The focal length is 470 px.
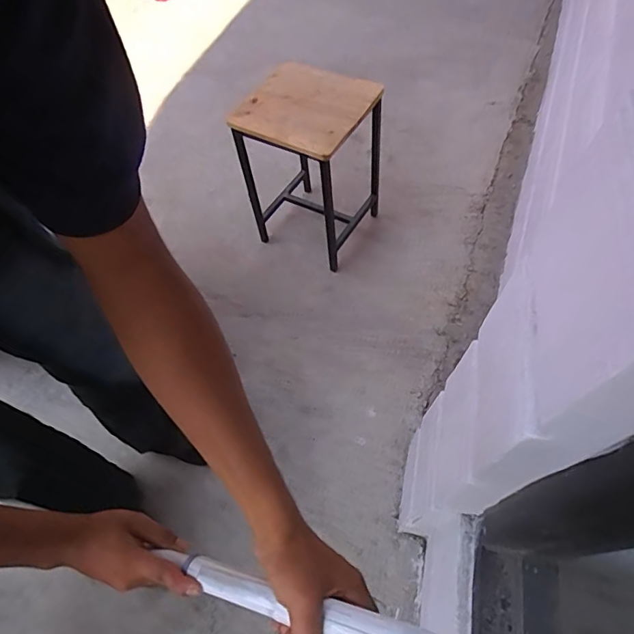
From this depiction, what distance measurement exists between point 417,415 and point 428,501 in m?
0.386

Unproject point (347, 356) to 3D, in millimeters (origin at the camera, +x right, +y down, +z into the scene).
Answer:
(81, 106, 1240)

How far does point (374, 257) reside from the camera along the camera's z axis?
1.404m

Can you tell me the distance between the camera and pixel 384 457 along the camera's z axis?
1.088 m

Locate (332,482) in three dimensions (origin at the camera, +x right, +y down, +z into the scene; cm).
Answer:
(3.6, 38.4, 108.2)

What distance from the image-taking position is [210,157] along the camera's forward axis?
1.695m

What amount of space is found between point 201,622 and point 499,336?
860 mm

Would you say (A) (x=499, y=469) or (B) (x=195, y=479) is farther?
(B) (x=195, y=479)

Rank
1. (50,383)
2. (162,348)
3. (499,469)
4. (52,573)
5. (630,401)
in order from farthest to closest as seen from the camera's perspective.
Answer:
(50,383)
(52,573)
(499,469)
(162,348)
(630,401)

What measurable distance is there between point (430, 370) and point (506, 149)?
873 millimetres

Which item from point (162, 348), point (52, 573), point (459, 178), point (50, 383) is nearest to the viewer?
point (162, 348)

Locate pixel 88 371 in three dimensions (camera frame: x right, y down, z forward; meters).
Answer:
(-0.362, 0.087, 0.740)

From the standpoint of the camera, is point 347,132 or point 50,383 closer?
point 347,132

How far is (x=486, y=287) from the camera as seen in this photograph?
130.4cm

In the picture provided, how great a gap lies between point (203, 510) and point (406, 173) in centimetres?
120.4

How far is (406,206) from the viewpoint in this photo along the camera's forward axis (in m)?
1.521

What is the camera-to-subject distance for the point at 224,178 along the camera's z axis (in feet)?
5.425

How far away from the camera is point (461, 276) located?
4.375 feet

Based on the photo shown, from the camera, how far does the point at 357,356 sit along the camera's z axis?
48.66 inches

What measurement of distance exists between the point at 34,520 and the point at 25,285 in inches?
11.97

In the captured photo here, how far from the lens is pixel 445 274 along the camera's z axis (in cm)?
134.4

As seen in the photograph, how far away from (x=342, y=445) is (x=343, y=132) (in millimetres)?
724

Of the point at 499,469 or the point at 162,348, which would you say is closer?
the point at 162,348
